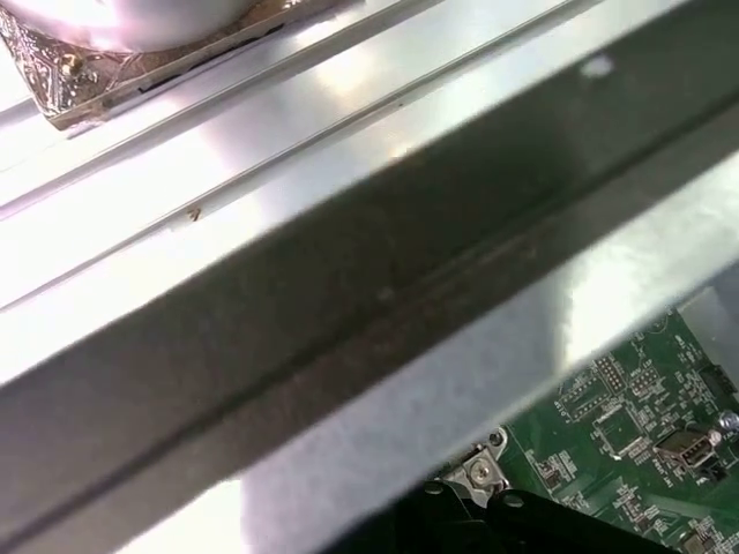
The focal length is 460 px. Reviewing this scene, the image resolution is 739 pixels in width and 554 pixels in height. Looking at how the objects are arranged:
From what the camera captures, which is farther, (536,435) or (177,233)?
(177,233)

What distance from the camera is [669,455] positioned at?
0.180 metres

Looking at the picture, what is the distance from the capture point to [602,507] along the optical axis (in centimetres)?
18.0

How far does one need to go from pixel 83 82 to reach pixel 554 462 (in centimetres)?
25.6

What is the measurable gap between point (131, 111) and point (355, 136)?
0.340ft

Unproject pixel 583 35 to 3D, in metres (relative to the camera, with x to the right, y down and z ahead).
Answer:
(0.108, -0.125, 0.228)

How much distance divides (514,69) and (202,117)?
0.499 ft

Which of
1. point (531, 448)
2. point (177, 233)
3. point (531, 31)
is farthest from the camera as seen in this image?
point (531, 31)

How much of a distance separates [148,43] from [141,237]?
0.085 metres

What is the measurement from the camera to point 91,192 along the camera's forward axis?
0.663ft

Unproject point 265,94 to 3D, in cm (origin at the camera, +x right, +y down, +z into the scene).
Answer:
(-5.0, -9.0, 21.6)

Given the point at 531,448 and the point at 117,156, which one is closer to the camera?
the point at 531,448

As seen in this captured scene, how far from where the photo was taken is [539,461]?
0.180 meters

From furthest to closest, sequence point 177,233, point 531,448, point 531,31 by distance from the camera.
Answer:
point 531,31, point 177,233, point 531,448

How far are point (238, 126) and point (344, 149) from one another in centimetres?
5.1

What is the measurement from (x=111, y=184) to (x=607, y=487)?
0.811ft

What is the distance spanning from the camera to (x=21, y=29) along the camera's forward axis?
0.198 m

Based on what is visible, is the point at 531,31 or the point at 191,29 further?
the point at 531,31

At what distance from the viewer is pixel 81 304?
19.3cm

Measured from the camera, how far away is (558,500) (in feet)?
0.585

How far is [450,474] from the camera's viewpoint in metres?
0.170

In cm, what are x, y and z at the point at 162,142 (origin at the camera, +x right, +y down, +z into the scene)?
(-9.5, -6.4, 20.8)

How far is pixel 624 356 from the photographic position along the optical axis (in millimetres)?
189
